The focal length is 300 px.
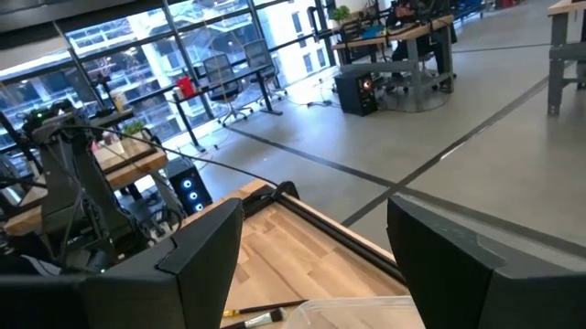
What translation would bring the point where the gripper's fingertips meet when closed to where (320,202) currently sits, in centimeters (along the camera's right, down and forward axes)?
(21.3, 29.3, 222.7)

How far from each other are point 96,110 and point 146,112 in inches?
59.37

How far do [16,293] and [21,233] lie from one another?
1921 mm

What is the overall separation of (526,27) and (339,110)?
10.626 feet

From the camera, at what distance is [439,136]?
8.827ft

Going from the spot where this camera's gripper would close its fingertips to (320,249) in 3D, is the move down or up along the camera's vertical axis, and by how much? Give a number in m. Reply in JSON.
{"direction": "down", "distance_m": 0.166}

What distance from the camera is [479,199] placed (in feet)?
6.051

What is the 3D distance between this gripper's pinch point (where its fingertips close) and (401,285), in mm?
464

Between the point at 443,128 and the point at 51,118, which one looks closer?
the point at 51,118

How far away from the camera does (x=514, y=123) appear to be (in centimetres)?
249.1

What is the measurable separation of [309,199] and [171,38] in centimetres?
366.7

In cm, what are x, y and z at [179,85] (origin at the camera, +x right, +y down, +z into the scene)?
(-166.8, -113.7, 439.6)

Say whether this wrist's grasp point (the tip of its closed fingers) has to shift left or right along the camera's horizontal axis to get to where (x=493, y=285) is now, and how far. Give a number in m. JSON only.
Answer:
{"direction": "right", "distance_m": 0.030}

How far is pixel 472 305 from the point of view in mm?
67

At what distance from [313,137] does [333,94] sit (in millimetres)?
1456

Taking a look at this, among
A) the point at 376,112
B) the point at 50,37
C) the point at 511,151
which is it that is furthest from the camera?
the point at 50,37

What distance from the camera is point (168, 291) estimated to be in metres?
0.054

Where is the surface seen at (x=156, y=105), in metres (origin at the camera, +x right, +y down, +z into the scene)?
(-2.096, -0.878, 4.592)

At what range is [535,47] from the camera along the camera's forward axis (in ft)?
12.747

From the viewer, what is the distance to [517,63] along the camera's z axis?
3.625m

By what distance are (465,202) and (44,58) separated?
5254 mm

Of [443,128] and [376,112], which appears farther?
[376,112]

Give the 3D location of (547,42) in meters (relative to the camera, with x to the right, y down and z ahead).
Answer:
(3.368, -1.586, 3.915)

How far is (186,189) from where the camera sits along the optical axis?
2424 millimetres

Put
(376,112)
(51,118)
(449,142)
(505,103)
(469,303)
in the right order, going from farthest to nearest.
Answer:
(376,112) > (505,103) > (449,142) > (51,118) > (469,303)

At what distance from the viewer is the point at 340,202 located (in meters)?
2.262

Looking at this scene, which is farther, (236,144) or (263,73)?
(263,73)
